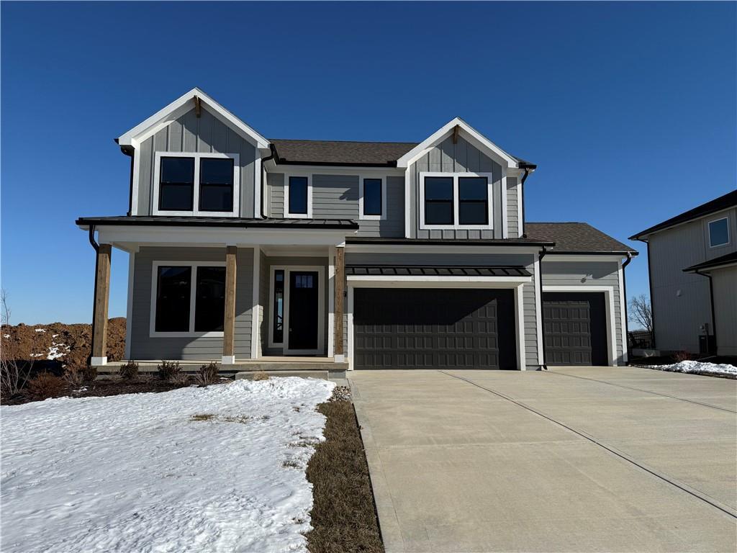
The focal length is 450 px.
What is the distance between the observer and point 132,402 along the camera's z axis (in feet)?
26.5

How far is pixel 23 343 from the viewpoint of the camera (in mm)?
15023

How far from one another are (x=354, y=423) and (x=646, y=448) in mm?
3622

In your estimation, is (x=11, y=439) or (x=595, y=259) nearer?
(x=11, y=439)

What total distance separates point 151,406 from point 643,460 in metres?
7.27

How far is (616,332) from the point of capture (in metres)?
14.5

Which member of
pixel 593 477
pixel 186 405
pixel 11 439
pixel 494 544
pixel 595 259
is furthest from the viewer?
pixel 595 259

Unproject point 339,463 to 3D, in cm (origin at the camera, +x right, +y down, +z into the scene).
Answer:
(-31, 196, 471)

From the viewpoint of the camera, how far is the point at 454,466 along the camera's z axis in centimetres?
466

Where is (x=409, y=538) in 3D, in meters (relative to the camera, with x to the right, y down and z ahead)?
(0.30, 1.89, 3.24)

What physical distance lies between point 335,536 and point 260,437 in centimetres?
267

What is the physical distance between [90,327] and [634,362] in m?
19.8

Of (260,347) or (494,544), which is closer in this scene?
(494,544)

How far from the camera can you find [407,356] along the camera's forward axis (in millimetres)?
13008

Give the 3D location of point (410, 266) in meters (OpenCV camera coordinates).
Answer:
(1.22, -0.30, 12.98)

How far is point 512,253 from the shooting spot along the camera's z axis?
43.5 ft

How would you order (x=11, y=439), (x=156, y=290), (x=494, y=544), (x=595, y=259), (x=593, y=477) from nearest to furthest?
1. (x=494, y=544)
2. (x=593, y=477)
3. (x=11, y=439)
4. (x=156, y=290)
5. (x=595, y=259)

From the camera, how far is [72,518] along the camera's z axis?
3.45 m

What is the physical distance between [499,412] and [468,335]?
6.30 meters

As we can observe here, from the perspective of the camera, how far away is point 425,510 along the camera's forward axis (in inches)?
146

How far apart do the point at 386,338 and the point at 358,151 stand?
650cm

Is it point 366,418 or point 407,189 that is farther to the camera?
point 407,189

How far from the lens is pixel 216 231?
11023 millimetres
